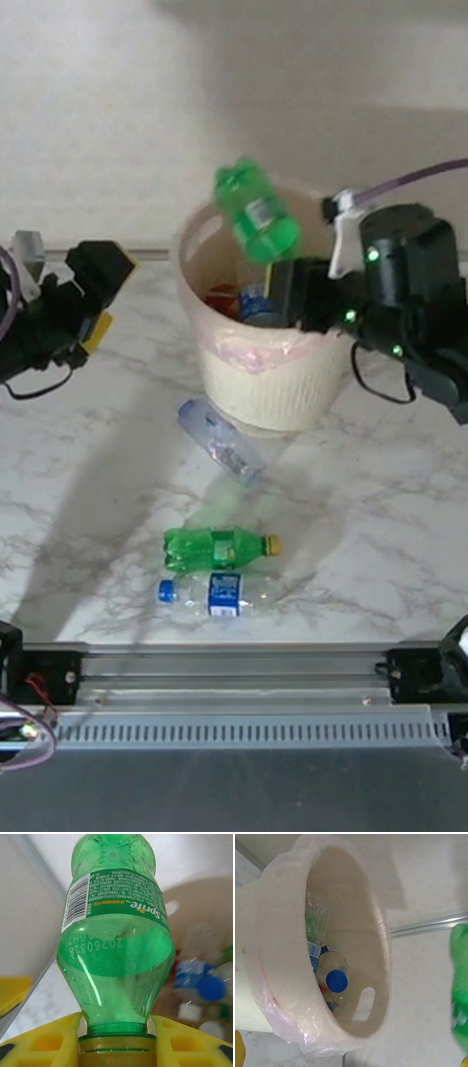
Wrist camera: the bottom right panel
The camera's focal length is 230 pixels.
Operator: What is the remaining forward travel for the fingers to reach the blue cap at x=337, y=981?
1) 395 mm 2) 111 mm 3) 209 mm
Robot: 3
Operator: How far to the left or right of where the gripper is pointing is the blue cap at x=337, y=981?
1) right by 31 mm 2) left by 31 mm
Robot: 2
